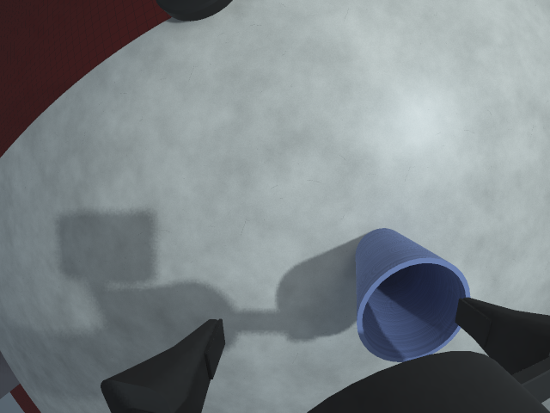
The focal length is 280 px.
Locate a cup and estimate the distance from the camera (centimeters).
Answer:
(406, 297), 19.8 centimeters

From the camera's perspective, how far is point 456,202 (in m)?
0.219

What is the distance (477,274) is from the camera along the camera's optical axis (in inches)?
8.88

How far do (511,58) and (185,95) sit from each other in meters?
0.324

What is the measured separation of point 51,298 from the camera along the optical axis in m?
0.326

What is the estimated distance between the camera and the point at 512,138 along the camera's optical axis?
0.198m

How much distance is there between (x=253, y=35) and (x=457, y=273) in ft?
0.790

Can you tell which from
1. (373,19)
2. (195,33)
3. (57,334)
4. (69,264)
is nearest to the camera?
(373,19)

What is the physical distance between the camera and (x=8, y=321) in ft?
1.249

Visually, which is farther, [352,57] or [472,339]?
[472,339]

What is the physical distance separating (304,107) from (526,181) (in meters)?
0.231

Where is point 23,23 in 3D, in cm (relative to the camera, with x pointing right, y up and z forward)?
(-164.2, 119.3, 105.1)

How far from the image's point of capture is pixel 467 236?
0.222 meters

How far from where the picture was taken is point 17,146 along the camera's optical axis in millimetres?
291

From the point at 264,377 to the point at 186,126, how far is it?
0.278 metres

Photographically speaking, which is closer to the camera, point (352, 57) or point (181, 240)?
point (352, 57)

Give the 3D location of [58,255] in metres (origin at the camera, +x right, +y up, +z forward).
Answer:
(-0.294, -0.067, 0.305)

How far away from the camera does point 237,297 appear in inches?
10.52
